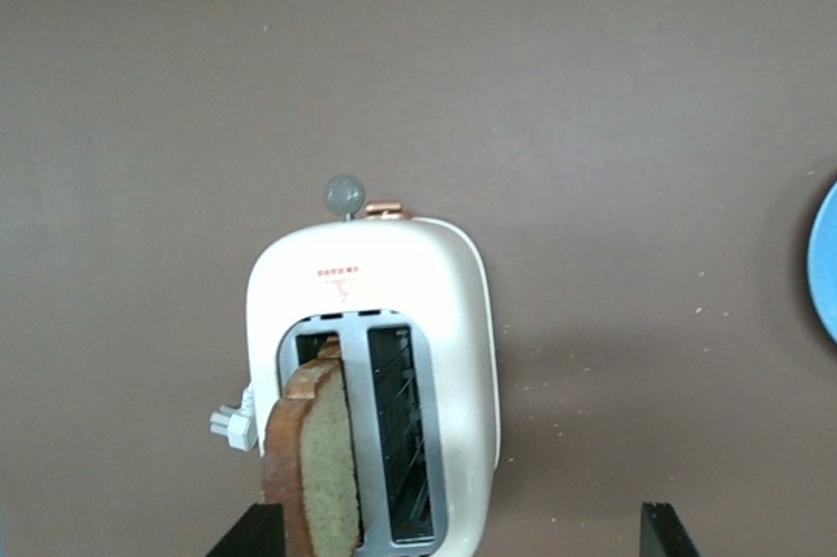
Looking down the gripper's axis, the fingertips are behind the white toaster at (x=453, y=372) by 18.2cm.
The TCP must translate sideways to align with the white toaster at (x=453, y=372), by 1.9cm left.
